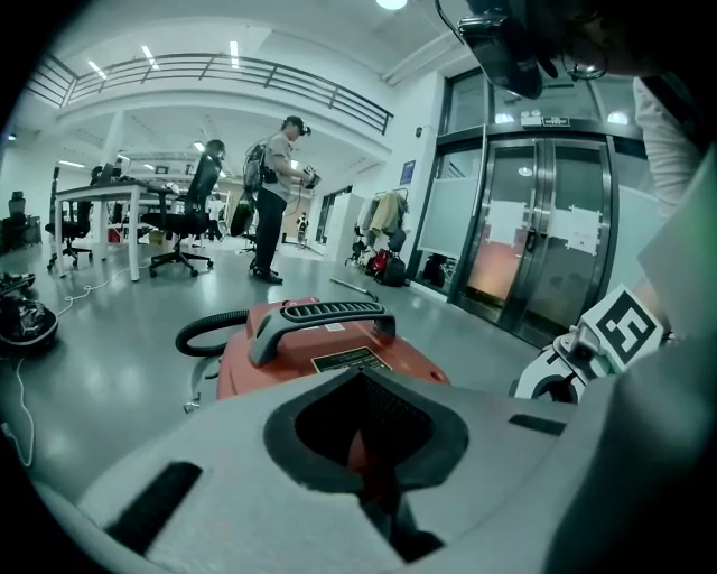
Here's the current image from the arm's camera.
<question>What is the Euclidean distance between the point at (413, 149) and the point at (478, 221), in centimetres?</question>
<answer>The direct distance between the point at (413, 149) and the point at (478, 221) works out to 185.6 cm.</answer>
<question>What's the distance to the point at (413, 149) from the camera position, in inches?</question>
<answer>The point at (413, 149) appears at a camera distance of 101.0 in.</answer>
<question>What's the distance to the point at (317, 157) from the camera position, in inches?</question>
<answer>The range from the camera to the point at (317, 157) is 154.6 in.</answer>
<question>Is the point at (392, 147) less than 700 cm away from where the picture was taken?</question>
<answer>Yes.</answer>
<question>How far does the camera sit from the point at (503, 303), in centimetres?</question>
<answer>From the lens, the point at (503, 303) is about 172.5 cm away.</answer>
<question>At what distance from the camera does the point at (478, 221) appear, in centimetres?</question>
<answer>Seen from the camera, the point at (478, 221) lies at a depth of 197.5 cm.</answer>
